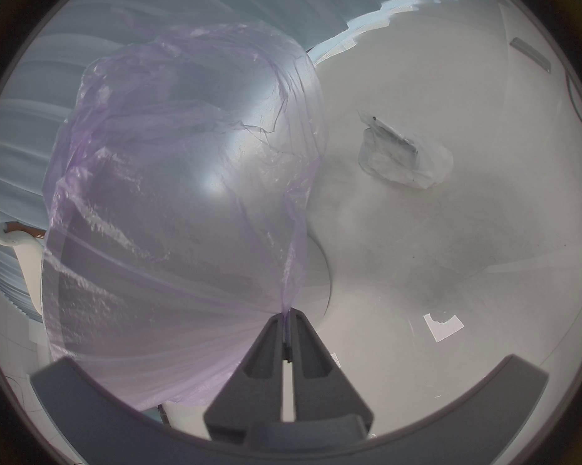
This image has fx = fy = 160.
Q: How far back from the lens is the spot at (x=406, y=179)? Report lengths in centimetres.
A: 13.5cm
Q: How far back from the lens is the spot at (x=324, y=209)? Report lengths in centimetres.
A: 24.0cm
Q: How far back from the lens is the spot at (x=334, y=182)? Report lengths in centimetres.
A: 24.1cm
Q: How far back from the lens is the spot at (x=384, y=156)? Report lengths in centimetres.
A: 12.6cm
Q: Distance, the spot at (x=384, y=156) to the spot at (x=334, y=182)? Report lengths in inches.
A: 4.6in
